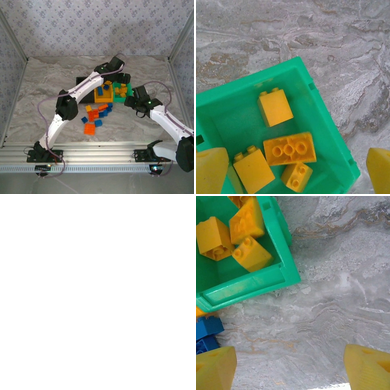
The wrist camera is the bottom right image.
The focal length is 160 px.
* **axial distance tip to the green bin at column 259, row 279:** 8.4cm
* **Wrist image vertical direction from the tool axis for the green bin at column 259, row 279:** up
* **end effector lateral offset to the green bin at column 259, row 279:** left by 3.0cm
